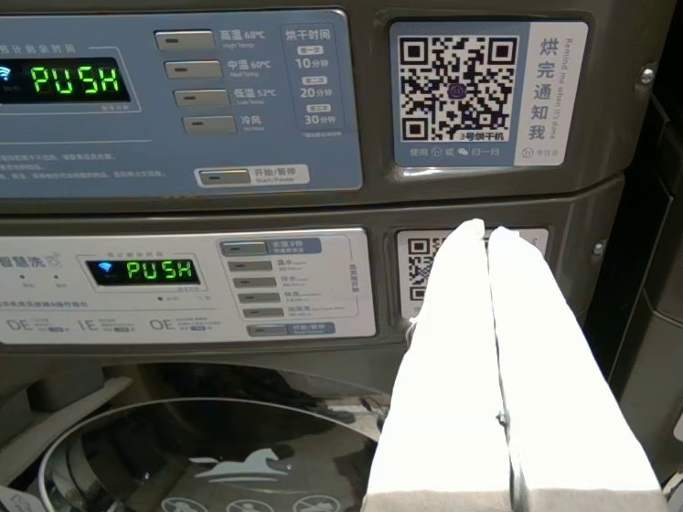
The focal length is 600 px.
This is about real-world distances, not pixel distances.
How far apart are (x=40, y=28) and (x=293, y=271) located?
185 mm

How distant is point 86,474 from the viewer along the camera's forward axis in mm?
672

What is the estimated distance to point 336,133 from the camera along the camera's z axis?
1.094 ft

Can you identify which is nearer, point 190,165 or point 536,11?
point 536,11

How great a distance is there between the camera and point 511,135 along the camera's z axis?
13.14 inches

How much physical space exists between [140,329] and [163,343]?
0.80 inches

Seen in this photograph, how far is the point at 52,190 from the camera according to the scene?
376 mm

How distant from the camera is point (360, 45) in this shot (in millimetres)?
302

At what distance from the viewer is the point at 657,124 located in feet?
1.321

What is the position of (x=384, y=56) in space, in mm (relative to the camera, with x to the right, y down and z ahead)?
(22, -99, 306)

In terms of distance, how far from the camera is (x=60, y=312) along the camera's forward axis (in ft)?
1.483

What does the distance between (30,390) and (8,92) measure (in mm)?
329

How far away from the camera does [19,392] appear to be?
579mm

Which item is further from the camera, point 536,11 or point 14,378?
point 14,378

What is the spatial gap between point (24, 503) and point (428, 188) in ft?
1.955

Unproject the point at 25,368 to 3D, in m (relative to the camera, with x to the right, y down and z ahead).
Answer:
(-0.244, 0.089, 0.508)

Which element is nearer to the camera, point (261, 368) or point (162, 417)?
point (261, 368)

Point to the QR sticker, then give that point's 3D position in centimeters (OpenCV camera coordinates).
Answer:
(476,91), at (7.2, -8.7, 31.8)
